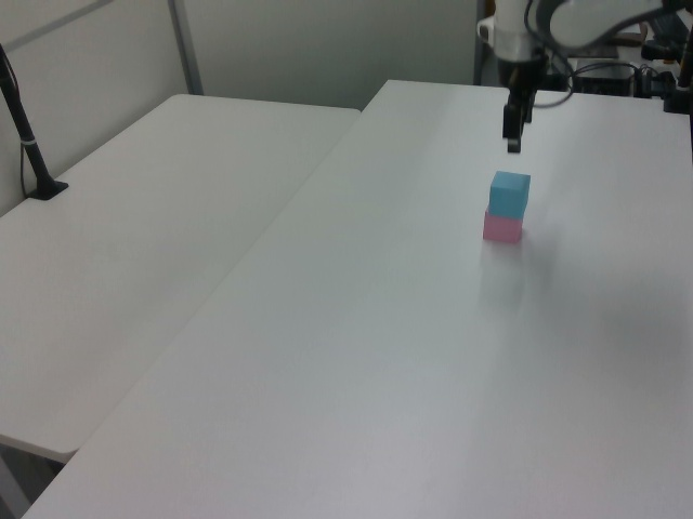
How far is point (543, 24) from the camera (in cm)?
88.4
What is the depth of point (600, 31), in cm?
85.7
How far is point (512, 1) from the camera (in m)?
0.950
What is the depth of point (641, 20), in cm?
84.1
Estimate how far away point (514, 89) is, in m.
1.055
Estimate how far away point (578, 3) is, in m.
0.841
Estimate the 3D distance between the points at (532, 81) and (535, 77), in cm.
0.8
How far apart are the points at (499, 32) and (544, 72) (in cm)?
10.7
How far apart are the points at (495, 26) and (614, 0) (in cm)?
21.0
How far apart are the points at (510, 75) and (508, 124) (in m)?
0.078
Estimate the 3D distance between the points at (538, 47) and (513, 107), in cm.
9.8
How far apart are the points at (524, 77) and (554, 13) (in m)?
0.181
